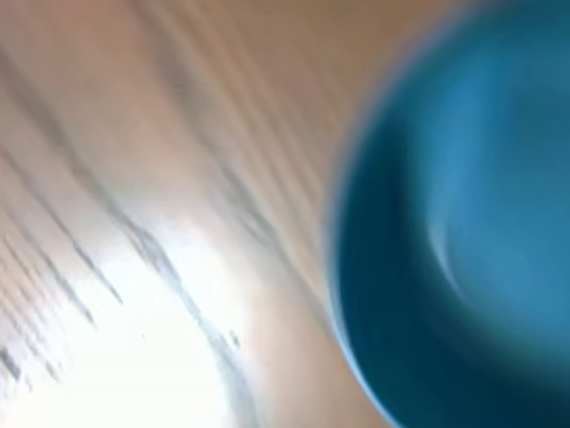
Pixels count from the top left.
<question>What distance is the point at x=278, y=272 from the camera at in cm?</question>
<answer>~26.8 centimeters</answer>
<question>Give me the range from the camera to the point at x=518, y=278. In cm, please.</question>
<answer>~25.6 centimeters</answer>
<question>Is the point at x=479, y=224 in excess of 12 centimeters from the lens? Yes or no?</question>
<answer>Yes</answer>
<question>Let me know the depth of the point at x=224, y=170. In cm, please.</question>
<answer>~26.5 centimeters</answer>
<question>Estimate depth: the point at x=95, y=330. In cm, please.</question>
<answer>~28.0 centimeters</answer>
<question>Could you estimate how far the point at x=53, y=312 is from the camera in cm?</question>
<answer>~28.1 centimeters</answer>
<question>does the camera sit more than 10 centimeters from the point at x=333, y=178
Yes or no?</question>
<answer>Yes</answer>
